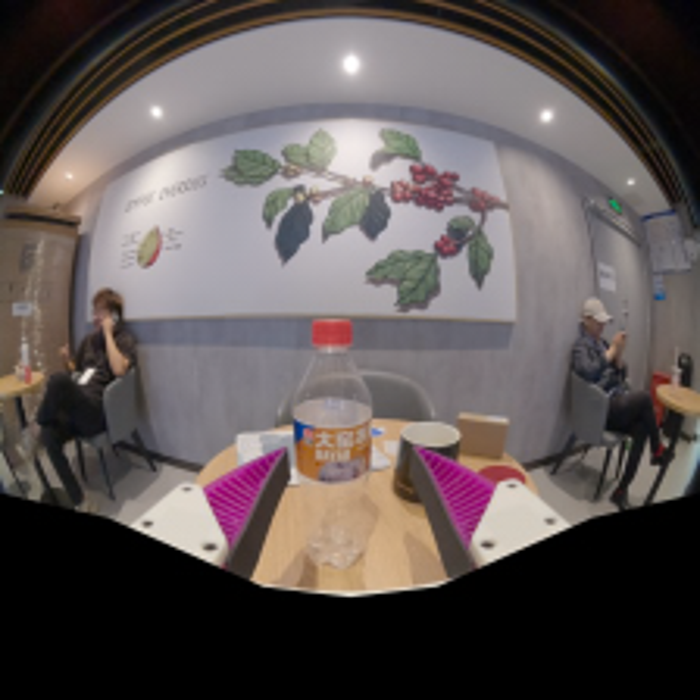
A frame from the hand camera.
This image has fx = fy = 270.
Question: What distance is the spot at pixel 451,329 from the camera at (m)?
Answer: Roughly 1.383m from the viewpoint.

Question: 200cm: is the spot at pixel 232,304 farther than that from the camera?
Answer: Nope.

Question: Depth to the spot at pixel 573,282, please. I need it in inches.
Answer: 53.7in from the camera.

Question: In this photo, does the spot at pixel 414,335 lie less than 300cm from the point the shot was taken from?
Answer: Yep.

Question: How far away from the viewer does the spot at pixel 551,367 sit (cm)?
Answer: I'd say 142.4cm.

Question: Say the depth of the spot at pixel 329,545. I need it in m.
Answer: Around 0.209m.

